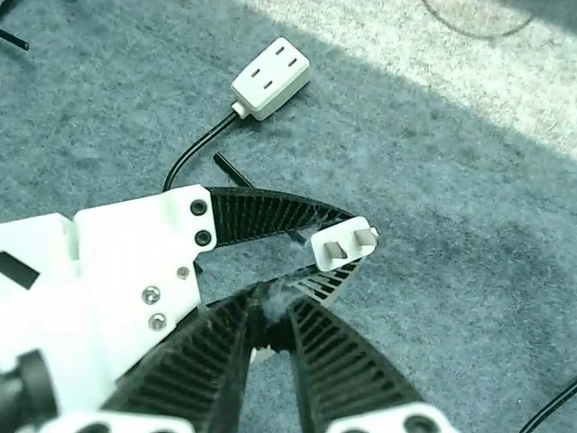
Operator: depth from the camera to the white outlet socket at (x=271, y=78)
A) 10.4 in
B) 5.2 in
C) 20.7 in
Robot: A)
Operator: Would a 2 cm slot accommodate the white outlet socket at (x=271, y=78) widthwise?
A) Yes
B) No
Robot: B)
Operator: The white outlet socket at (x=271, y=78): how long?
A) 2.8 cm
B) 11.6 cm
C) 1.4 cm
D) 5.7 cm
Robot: D)
